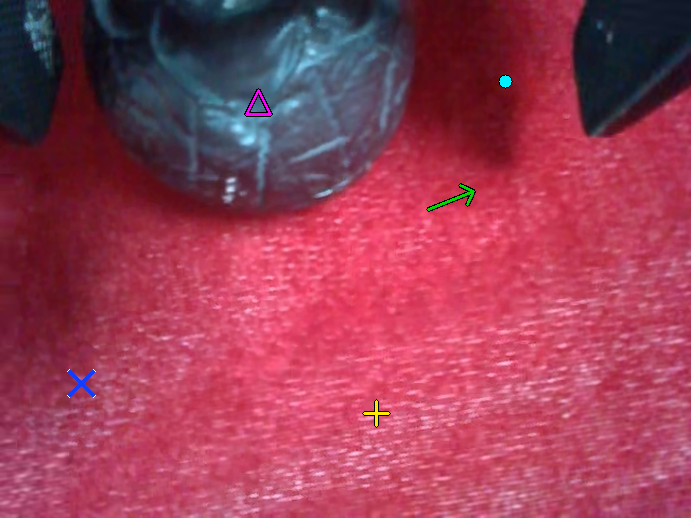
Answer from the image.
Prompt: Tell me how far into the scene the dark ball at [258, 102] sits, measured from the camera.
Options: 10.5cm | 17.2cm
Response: 10.5cm

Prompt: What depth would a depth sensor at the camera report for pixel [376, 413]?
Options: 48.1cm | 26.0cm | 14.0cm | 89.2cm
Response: 14.0cm

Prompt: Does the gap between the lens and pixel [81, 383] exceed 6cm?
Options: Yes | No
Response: Yes

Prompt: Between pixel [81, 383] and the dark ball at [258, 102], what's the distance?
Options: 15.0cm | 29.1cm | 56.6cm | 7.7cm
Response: 7.7cm

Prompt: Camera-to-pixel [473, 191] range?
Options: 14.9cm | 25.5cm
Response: 14.9cm

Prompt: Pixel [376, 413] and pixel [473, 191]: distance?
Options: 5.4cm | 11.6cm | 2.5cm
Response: 5.4cm

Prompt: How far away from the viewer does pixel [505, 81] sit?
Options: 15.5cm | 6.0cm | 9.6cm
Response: 15.5cm

